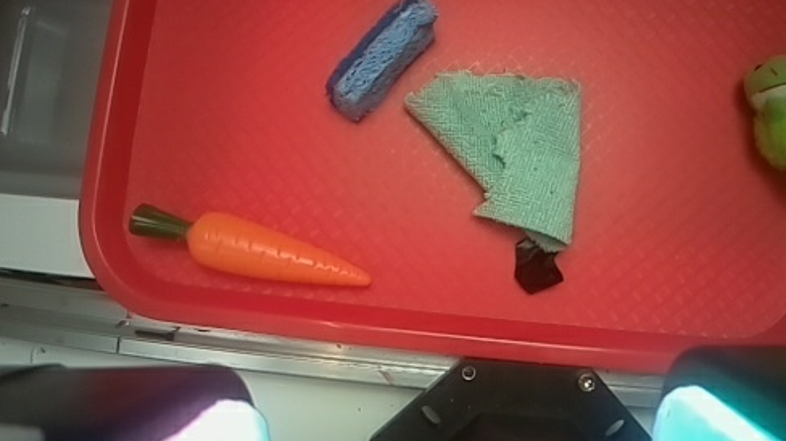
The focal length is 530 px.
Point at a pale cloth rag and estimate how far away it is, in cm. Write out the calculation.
Pixel: (506, 152)
Endpoints: (487, 218), (497, 75)
Apparent size = sqrt((497 - 487)**2 + (218 - 75)**2) = 143 px
Real size ~ 7.9 cm
Depth = focal length * real size / apparent size = 530 * 7.9 / 143 = 29.3 cm
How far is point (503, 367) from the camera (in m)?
0.266
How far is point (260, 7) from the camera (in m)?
0.298
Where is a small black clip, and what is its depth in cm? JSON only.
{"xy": [535, 267], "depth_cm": 27.6}
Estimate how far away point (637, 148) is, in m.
0.287
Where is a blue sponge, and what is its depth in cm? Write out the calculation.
Pixel: (382, 55)
Endpoints: (335, 109), (433, 3)
Apparent size = sqrt((433 - 335)**2 + (109 - 3)**2) = 144 px
Real size ~ 7.3 cm
Depth = focal length * real size / apparent size = 530 * 7.3 / 144 = 26.9 cm
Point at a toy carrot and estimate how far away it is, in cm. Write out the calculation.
Pixel: (269, 250)
Endpoints: (135, 209), (339, 285)
Apparent size = sqrt((339 - 135)**2 + (285 - 209)**2) = 218 px
Real size ~ 11.5 cm
Depth = focal length * real size / apparent size = 530 * 11.5 / 218 = 28.0 cm
